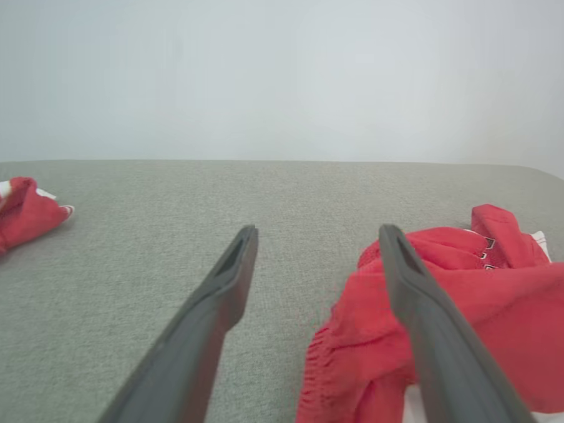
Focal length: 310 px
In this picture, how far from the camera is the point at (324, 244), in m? 0.280m
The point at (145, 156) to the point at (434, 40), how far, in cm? 60.7cm
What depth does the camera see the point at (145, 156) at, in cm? 58.4cm
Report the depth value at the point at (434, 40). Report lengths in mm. 578mm
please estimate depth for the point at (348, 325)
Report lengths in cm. 13.1cm
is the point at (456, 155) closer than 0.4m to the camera No
